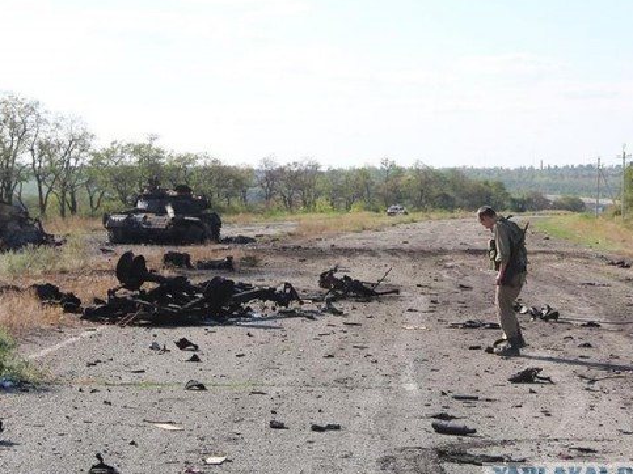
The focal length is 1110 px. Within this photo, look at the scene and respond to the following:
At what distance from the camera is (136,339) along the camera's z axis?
13.4 metres

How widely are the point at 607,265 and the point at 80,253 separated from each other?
49.0 ft

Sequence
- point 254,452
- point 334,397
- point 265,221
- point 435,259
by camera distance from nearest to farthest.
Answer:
point 254,452 < point 334,397 < point 435,259 < point 265,221

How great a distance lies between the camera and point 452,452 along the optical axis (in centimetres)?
750

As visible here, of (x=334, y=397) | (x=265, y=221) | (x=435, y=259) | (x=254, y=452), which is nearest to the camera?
(x=254, y=452)

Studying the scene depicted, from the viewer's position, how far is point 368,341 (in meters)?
13.7

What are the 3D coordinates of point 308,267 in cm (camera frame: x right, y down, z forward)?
(-20, 78, 2801)

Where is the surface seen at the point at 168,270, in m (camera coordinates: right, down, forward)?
(-3.35, 0.76, 25.08)

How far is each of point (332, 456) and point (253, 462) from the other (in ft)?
1.81

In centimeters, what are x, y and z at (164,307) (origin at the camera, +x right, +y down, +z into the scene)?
(-211, 98, 1540)

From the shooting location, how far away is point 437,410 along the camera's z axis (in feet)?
29.6

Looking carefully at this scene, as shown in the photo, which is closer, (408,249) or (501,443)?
(501,443)

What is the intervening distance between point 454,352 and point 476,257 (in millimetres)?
21551

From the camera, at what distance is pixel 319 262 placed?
99.6ft

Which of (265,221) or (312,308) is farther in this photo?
(265,221)

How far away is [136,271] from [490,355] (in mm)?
6082

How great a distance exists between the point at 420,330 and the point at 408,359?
2883 millimetres

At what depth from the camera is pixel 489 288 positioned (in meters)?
22.2

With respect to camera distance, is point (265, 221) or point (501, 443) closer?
point (501, 443)

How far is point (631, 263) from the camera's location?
108 ft

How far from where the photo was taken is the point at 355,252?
1428 inches

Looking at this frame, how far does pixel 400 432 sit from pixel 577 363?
447 cm

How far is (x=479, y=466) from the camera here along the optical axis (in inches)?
282
